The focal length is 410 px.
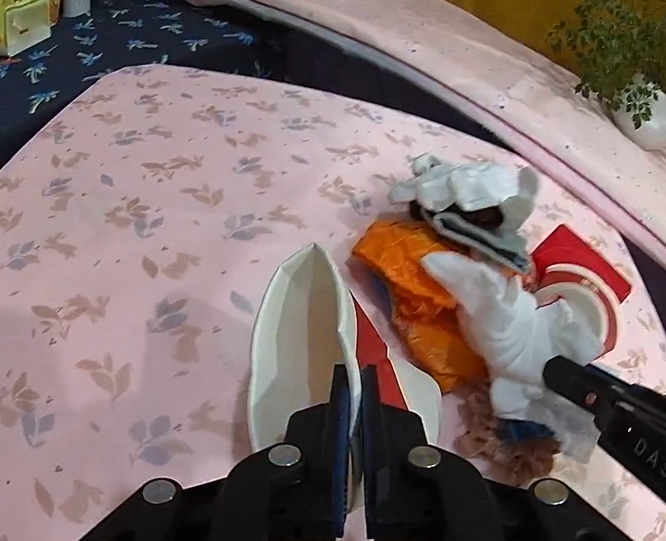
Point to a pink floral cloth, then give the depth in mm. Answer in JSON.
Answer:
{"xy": [90, 271], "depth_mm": 230}

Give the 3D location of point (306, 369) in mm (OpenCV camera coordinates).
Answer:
(-10, 36, 144)

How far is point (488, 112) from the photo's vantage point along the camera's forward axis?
474mm

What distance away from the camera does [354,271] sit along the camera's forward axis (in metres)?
0.28

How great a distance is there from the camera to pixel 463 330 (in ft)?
0.74

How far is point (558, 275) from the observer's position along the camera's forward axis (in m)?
0.27

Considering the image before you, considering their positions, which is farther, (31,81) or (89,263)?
(31,81)

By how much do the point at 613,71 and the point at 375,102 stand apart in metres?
0.49

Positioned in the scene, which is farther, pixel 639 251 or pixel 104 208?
pixel 639 251

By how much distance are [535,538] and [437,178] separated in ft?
0.79

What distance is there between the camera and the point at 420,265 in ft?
0.78

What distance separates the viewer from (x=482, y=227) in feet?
0.82

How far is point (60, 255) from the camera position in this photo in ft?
0.76

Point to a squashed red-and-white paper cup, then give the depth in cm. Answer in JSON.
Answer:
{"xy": [302, 330], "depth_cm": 14.7}

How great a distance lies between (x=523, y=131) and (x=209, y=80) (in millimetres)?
393

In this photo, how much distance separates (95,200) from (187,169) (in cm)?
8.0

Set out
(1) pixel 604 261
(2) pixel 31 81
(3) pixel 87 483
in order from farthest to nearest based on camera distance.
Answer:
(2) pixel 31 81, (1) pixel 604 261, (3) pixel 87 483

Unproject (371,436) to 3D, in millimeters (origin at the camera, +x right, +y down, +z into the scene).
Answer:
(9, 38, 89)

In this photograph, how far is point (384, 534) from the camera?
0.213 feet

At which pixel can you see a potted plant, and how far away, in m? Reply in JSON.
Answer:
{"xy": [646, 105], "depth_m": 0.591}
